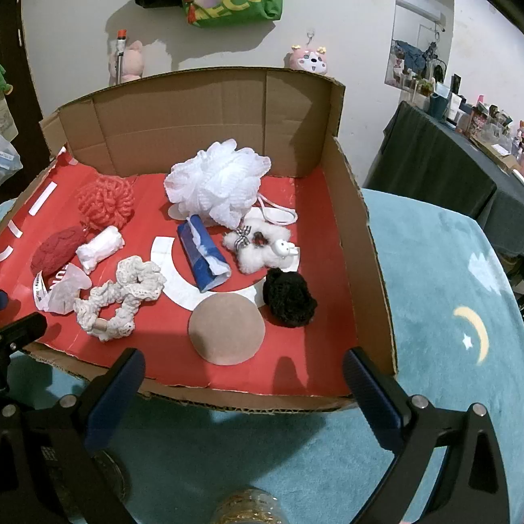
Suppose I mirror this picture across its horizontal axis. Would the white fluffy scrunchie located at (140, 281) then appear on the right or left?
Answer: Left.
If the arm is centered on the white fluffy scrunchie and needs to be centered on the black pompom, does it move right or left in the camera view?
Answer: Right.
